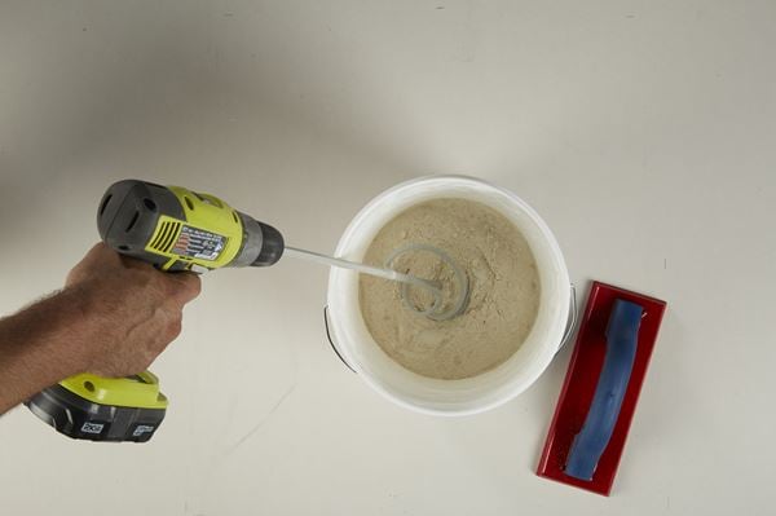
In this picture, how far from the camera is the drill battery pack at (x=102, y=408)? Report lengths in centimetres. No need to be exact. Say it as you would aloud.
eighty-three centimetres
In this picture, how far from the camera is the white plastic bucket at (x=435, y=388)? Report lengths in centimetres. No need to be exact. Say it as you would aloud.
ninety-six centimetres
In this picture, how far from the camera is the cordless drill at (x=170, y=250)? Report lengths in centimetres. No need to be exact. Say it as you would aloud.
seventy-seven centimetres
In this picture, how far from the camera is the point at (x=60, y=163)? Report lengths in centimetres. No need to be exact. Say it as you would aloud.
one hundred three centimetres
